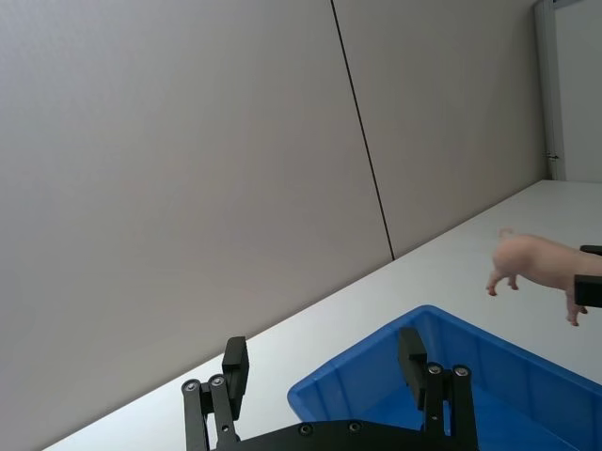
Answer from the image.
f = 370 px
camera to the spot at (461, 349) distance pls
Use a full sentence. The estimated depth of the spot at (461, 349) from the camera is 0.354 m.
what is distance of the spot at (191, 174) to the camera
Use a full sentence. From where the picture was taken, the spot at (191, 174) is about 0.478 m away.
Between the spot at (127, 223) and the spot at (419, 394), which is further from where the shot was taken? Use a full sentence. Between the spot at (419, 394) and the spot at (127, 223), the object deeper in the scene is the spot at (127, 223).
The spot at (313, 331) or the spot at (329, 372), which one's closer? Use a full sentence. Between the spot at (329, 372) and the spot at (313, 331), the one that comes first in depth is the spot at (329, 372).
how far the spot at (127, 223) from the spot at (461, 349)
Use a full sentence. The vector from the spot at (127, 223) to the spot at (461, 349) has a length of 0.397 m.
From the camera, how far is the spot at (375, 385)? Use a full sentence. The estimated depth of the spot at (375, 385) from the camera is 0.358 m.
